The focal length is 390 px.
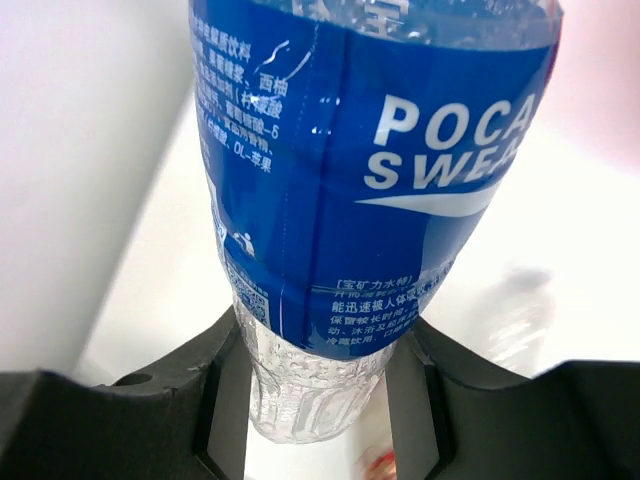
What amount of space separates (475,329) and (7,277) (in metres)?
0.78

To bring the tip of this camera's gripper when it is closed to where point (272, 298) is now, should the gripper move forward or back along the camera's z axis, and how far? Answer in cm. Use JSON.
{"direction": "back", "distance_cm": 6.8}

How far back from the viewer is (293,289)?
3.02 inches

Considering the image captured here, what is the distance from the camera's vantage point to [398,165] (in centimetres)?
6.0

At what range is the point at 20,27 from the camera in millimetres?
658

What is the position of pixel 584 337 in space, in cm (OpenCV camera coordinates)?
(23.5, 8.6, 35.2)

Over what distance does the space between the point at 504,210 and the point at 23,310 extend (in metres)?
0.83

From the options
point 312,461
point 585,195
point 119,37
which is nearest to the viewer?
point 585,195

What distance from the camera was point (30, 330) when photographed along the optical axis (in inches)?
28.96

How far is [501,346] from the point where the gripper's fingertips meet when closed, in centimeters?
30.2

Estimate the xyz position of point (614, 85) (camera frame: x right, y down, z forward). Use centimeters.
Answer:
(30.5, -16.6, 41.0)

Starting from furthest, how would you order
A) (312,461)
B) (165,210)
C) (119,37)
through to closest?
(119,37)
(165,210)
(312,461)

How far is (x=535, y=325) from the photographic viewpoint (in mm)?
374

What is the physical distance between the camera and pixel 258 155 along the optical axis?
0.06 meters

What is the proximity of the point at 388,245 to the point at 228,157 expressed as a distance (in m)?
0.03

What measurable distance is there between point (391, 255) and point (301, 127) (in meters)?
0.03

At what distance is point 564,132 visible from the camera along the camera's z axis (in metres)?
0.42

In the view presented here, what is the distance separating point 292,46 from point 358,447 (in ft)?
0.19

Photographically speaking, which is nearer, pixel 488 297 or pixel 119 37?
pixel 488 297

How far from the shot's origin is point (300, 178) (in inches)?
2.47

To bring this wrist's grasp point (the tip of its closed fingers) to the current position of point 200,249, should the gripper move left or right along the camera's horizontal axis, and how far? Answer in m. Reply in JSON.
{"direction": "left", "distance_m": 0.202}

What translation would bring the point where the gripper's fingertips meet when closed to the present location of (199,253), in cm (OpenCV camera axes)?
(-20.3, -0.6, 49.4)

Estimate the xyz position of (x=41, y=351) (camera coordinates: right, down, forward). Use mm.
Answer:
(-552, 212, 757)

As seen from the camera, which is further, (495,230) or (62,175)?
(62,175)

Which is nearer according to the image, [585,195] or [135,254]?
[585,195]

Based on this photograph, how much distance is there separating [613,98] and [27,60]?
34.29 inches

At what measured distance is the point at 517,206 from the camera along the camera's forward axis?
0.42 m
